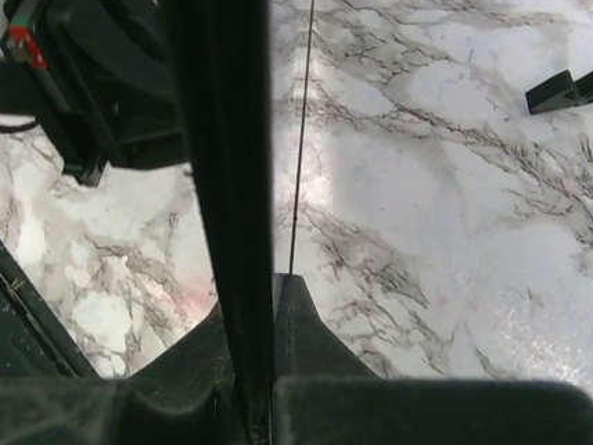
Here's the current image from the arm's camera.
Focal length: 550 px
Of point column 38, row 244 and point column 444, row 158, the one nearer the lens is point column 444, row 158.
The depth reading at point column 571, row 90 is 13 in.
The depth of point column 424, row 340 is 14 in.
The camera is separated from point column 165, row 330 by 16 in.
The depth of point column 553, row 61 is 15 in.
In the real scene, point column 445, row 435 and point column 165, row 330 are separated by 16 in, point to point.
